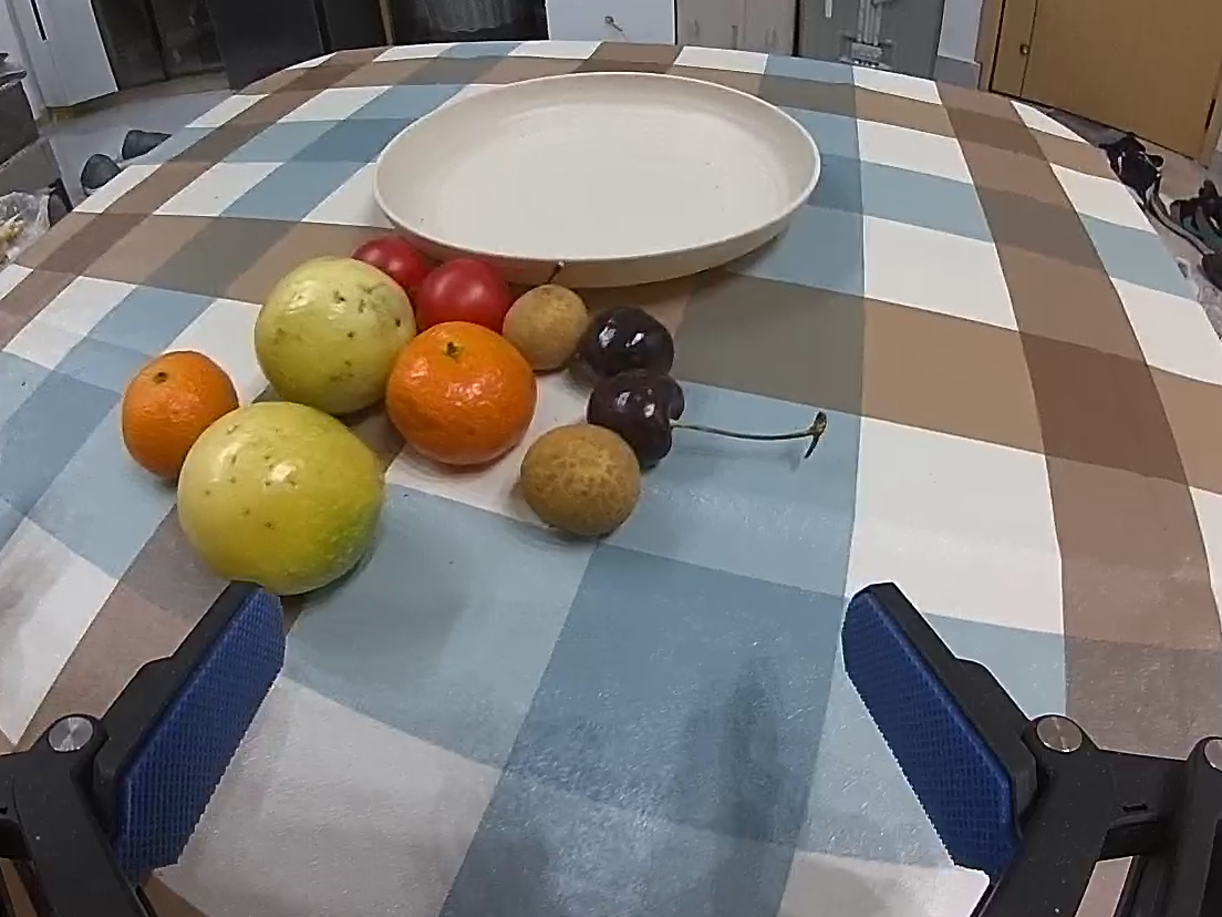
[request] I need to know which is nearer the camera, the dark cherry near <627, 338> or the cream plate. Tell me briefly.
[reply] The dark cherry.
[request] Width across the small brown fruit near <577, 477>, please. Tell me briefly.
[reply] Probably around 3 cm.
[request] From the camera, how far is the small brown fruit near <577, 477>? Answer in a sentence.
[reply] That's 18 cm.
